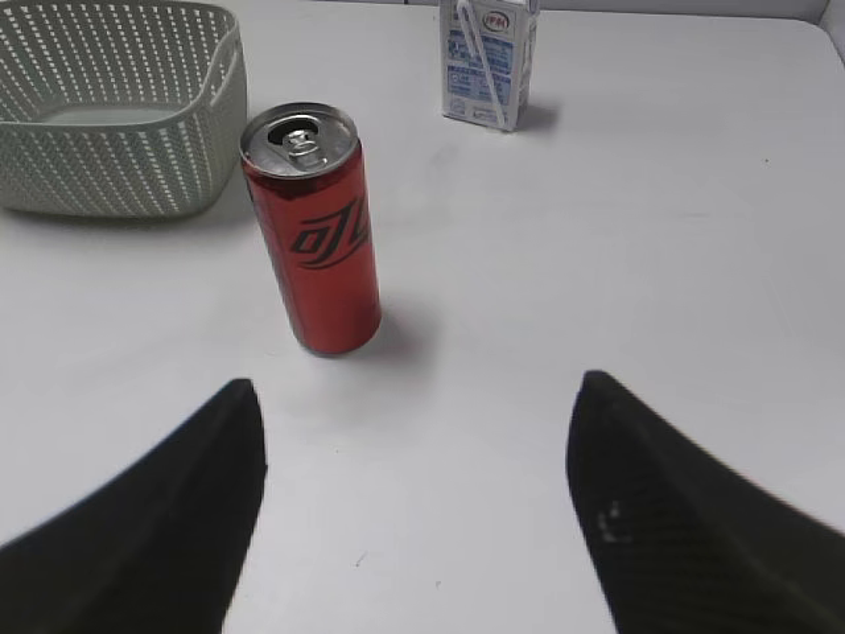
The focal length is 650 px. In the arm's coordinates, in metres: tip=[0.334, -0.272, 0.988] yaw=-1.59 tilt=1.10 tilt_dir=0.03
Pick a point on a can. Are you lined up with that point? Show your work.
Can: at (300, 148)
Where the gripper would land if lowered straight down: below the image
Offset right in the image ≈ -0.056 m
Offset up in the image ≈ 0.175 m
Image right, in the arm's axes = (cos(yaw), sin(yaw)) = (cos(-1.59), sin(-1.59)) = (-0.019, -1.000)
Image up, in the arm's axes = (-sin(yaw), cos(yaw)) = (1.000, -0.019)
Move = offset right × image right + offset up × image up = -0.056 × (-0.019, -1.000) + 0.175 × (1.000, -0.019) = (0.176, 0.053) m
Target = tip + move = (0.334, -0.272) + (0.176, 0.053) = (0.510, -0.219) m
Length of the move = √(0.176² + 0.053²) = 0.184 m
Lined up (within 0.02 m)? 0.184 ≥ 0.02, so no
